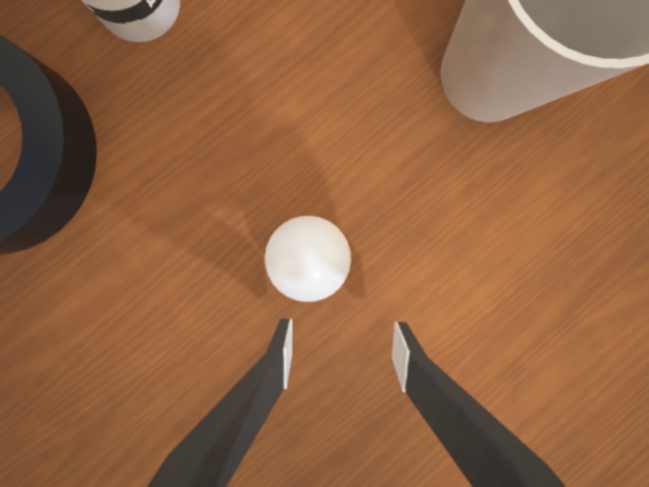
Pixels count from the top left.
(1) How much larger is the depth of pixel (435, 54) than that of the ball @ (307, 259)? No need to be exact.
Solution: 47 millimetres.
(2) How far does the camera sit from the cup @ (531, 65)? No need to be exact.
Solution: 121 millimetres.
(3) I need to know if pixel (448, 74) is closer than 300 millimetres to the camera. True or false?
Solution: True.
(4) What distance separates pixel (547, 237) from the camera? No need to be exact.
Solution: 187 millimetres.
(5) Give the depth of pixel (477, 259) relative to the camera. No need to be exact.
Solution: 186 millimetres.
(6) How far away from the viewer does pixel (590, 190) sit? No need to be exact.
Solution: 188 millimetres.
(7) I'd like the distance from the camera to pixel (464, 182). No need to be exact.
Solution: 186 millimetres.
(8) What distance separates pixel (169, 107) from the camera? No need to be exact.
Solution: 182 millimetres.
